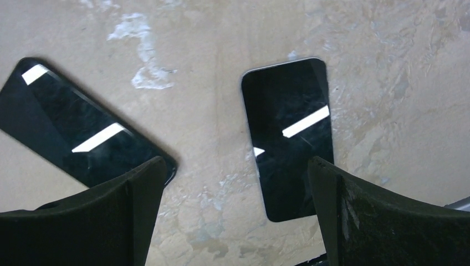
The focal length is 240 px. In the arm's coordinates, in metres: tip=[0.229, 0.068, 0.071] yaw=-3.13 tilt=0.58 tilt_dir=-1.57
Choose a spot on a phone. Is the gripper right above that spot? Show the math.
Phone: pixel (52, 117)
Going straight down, the gripper lands at: (237, 131)
Gap right in the picture ≈ -0.150 m
Gap up in the picture ≈ 0.016 m
Picture right, in the arm's axes = (cos(yaw), sin(yaw)) = (cos(-3.13), sin(-3.13)) = (-1.000, -0.012)
Picture up, in the arm's axes = (-sin(yaw), cos(yaw)) = (0.012, -1.000)
Move = gap right × picture right + gap up × picture up = -0.150 × (-1.000, -0.012) + 0.016 × (0.012, -1.000) = (0.150, -0.014) m
Goal = tip + move = (0.229, 0.068) + (0.150, -0.014) = (0.379, 0.054) m
Length of the move = √(0.150² + (-0.014)²) = 0.151 m
Lined up (within 0.02 m)? 0.151 ≥ 0.02, so no
